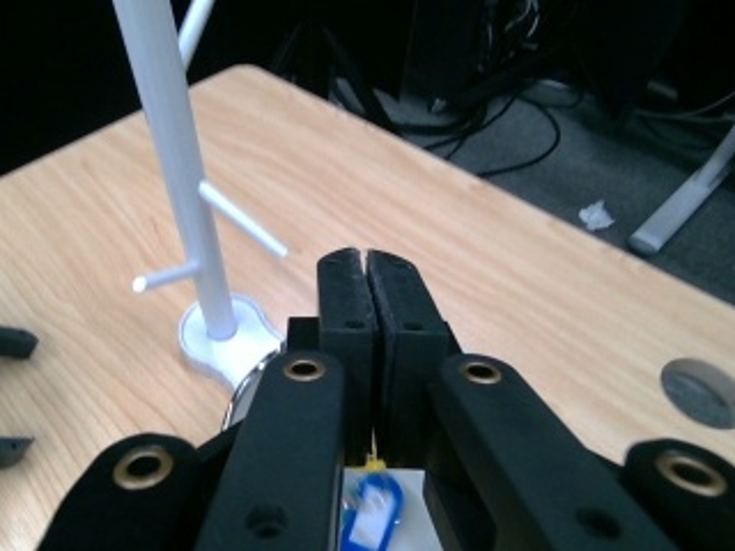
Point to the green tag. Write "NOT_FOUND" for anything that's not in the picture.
NOT_FOUND
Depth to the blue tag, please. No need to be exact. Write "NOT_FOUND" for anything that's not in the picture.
~238 mm
